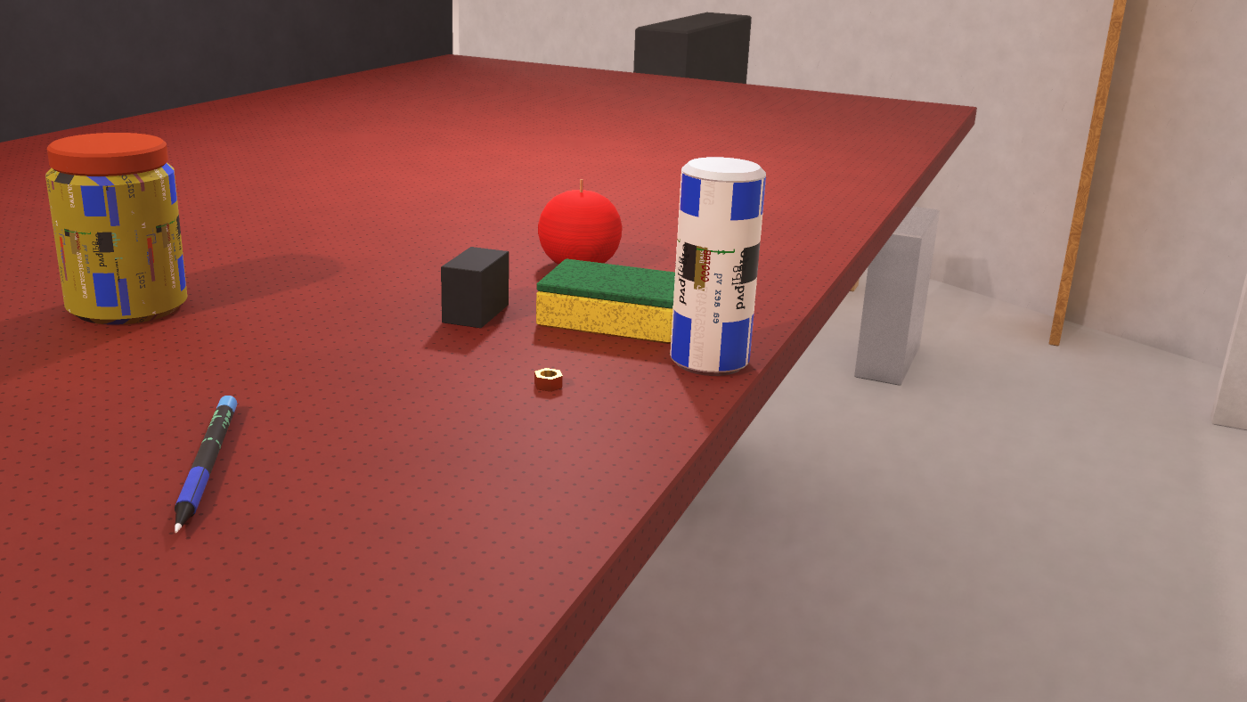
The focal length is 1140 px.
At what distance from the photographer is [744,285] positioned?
0.723 meters

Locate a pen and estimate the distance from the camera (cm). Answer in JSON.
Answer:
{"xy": [204, 461], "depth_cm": 58.5}

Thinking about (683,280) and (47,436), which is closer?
(47,436)

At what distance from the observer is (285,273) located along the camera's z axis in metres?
0.903

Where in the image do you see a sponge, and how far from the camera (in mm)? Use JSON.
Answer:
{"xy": [607, 300], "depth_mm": 795}

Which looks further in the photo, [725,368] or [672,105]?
[672,105]

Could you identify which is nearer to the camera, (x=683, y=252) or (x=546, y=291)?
(x=683, y=252)

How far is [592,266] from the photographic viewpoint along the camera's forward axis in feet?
2.775

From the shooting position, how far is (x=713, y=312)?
0.724 m

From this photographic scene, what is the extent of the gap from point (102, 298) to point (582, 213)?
355 millimetres

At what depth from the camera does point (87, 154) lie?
0.740m

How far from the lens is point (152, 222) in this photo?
2.529 feet

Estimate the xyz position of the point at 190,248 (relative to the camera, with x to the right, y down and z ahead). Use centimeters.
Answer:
(-36.2, -8.6, 95.5)

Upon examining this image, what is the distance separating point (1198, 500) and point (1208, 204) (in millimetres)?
1102

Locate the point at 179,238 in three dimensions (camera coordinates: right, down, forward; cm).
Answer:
(-31.2, -7.9, 80.3)

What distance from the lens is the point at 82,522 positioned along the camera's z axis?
54.4cm

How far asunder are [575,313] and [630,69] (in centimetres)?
436.5

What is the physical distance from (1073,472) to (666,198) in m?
1.861

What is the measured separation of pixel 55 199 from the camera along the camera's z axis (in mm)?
755
